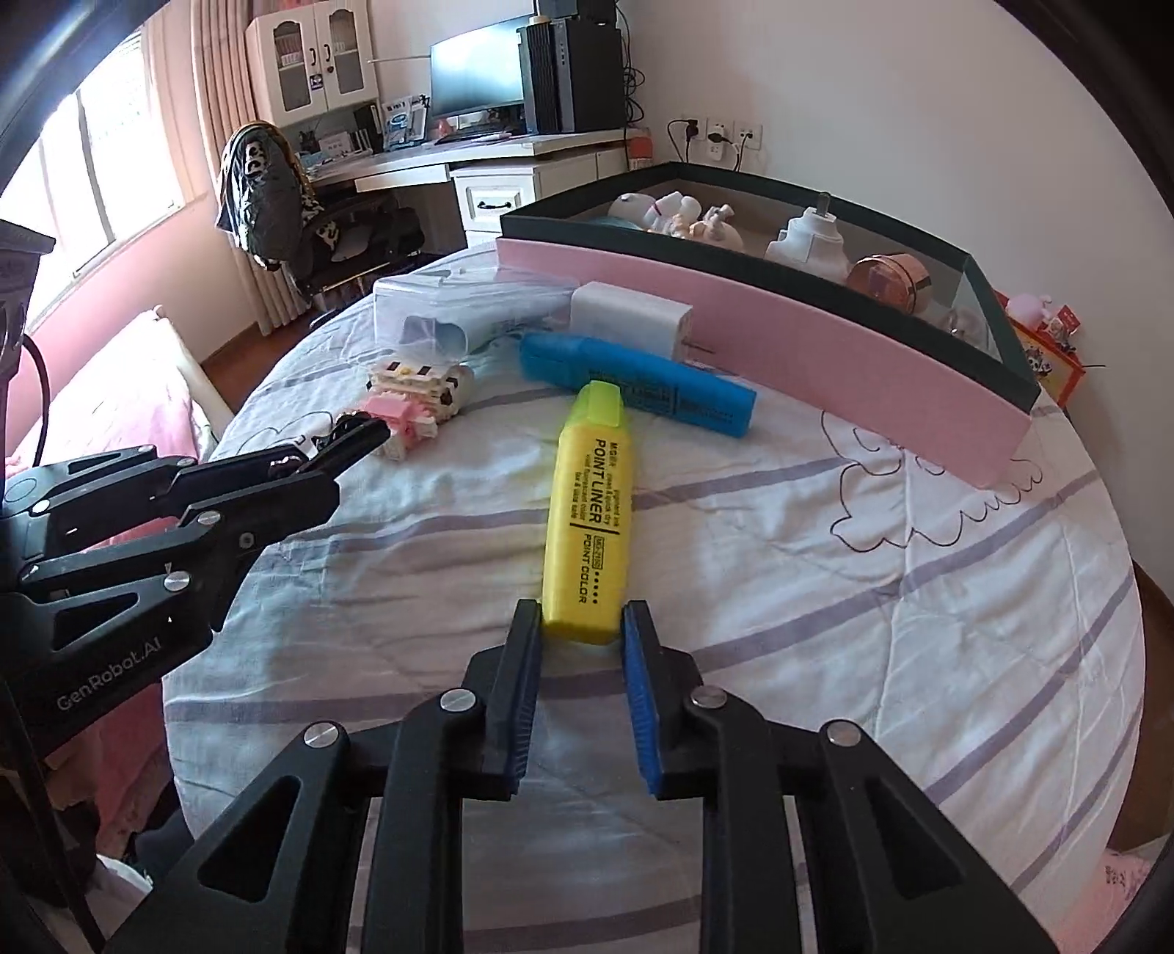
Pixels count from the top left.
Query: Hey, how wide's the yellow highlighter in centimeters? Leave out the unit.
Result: 2.5
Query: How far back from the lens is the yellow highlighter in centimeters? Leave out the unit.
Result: 13.4
